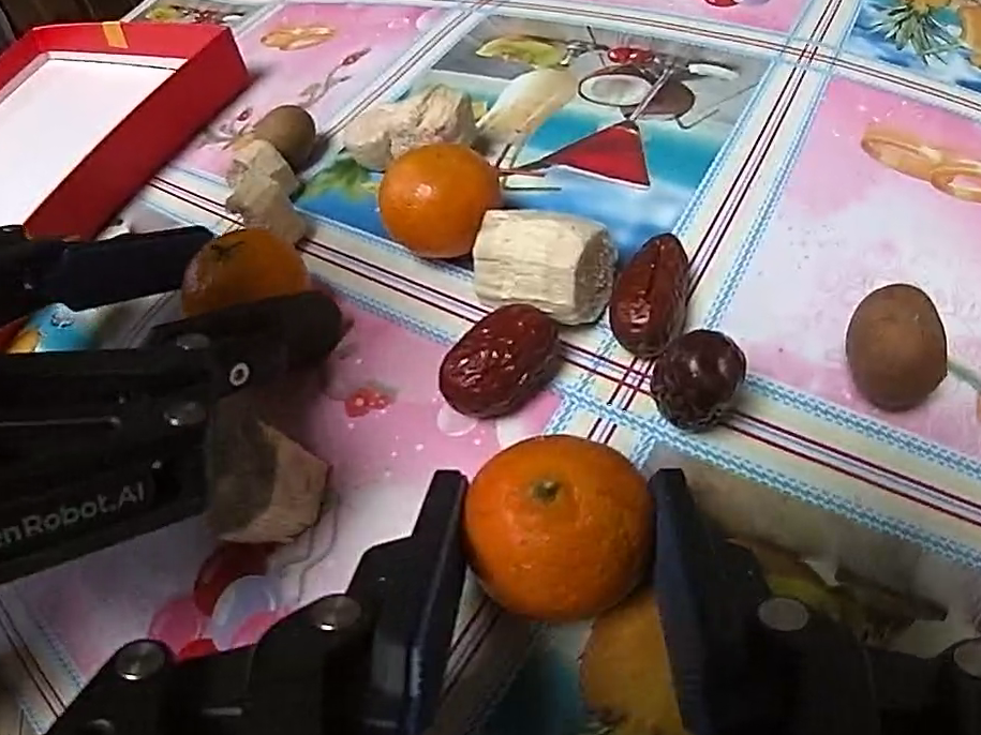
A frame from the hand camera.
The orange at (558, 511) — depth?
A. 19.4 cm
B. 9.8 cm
B

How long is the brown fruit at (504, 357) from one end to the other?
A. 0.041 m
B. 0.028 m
B

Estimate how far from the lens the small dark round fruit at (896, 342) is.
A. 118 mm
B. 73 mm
A

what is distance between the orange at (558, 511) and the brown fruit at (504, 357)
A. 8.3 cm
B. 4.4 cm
B

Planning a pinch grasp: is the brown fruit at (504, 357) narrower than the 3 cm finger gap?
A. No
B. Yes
B

